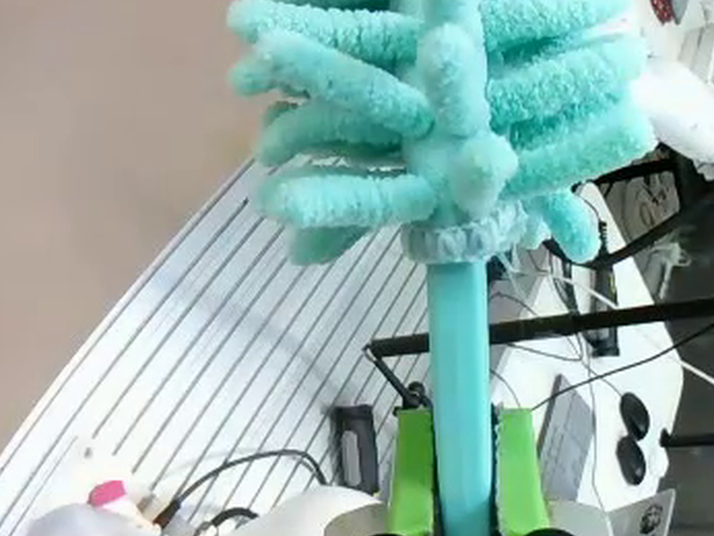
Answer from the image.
How much more distant than the spot at pixel [516, 460] is the spot at pixel [178, 27] (centimeters)? 61 centimetres
Judging by depth only, is the spot at pixel [42, 81] nearer to the viewer than the spot at pixel [430, 17]? Write 1 for yes and 0 for no. 0
Estimate depth: the spot at pixel [366, 58]. Use centimeters. 10 centimetres
